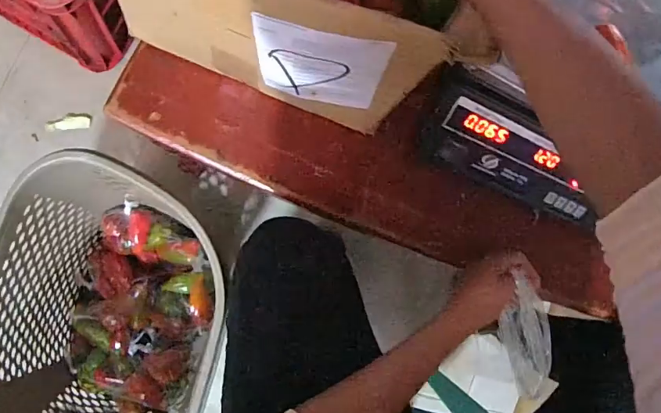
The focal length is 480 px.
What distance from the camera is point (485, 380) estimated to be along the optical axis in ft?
3.026

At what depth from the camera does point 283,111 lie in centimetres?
53.0

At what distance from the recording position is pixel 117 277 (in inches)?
31.47

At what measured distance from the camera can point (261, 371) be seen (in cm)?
47.8

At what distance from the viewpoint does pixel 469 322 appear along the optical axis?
1.496 feet

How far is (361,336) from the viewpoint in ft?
1.627

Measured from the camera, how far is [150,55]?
0.506m

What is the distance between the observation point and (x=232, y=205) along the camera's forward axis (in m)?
0.931

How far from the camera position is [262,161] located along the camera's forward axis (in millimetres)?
523
